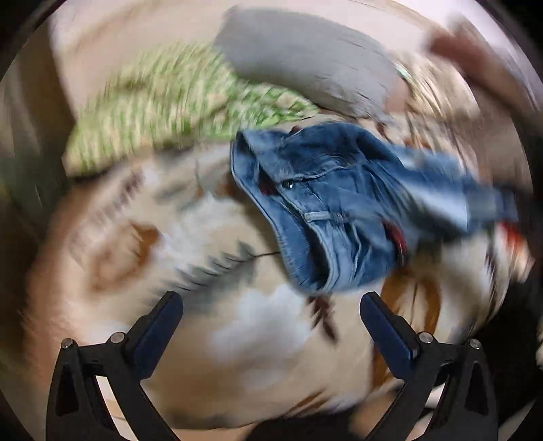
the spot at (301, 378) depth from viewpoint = 17 cm
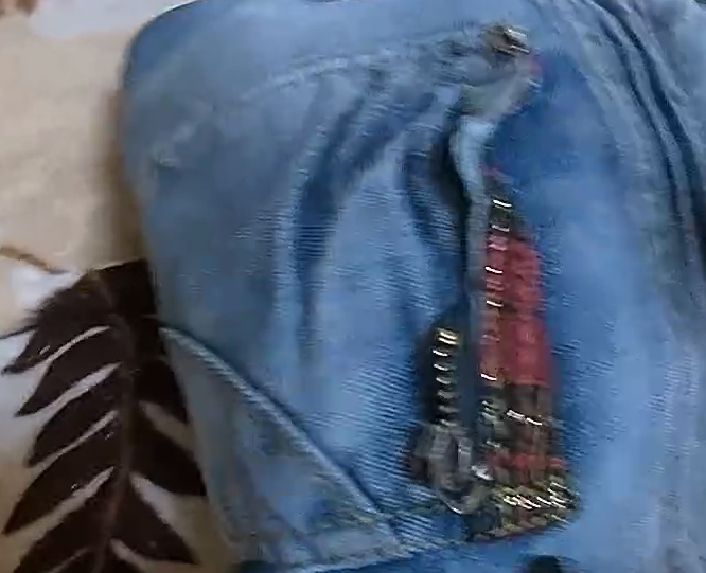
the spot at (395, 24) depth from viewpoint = 15 cm
